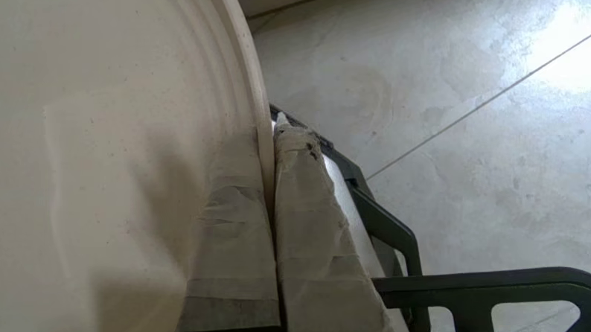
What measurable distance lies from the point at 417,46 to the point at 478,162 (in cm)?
21.2

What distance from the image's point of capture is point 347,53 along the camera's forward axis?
84.6 cm

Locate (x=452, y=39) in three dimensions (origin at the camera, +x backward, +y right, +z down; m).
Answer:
(-0.803, 0.247, -0.202)

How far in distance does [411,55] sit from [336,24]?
0.14 meters

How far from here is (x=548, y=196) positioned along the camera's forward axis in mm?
793

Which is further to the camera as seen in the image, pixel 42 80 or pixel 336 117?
pixel 336 117

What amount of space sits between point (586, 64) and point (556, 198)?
0.20m

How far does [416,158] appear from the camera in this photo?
83.7cm

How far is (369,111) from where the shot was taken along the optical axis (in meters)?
0.85

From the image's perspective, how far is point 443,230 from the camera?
83.8cm

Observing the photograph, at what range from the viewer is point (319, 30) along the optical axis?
2.798ft

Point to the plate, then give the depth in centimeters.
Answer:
[10,158], 18.0 centimeters

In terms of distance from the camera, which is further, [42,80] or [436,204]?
[436,204]

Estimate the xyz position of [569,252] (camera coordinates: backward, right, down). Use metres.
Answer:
(-0.794, 0.415, 0.133)

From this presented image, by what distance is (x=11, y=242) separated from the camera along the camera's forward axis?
18.2 cm

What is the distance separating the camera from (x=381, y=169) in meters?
0.85

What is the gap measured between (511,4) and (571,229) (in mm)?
356
